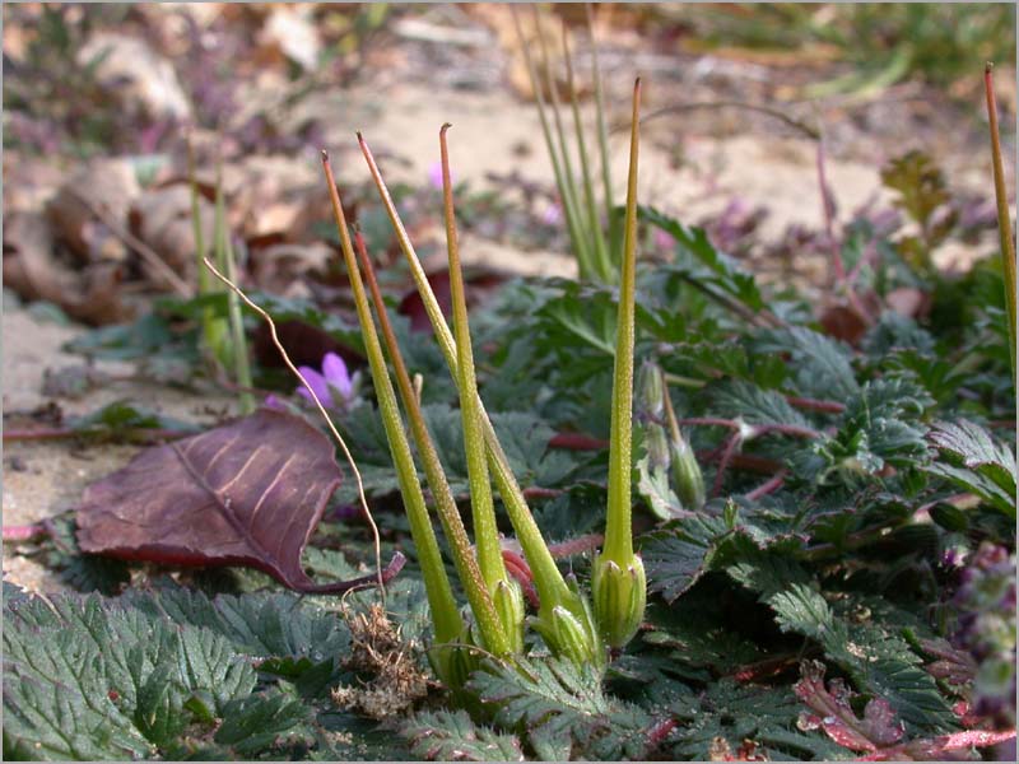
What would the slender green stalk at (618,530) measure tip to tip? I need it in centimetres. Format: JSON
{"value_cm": 4.0}

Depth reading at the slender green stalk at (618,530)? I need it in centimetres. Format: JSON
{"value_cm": 12.5}

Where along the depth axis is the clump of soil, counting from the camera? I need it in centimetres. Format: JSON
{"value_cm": 13.2}

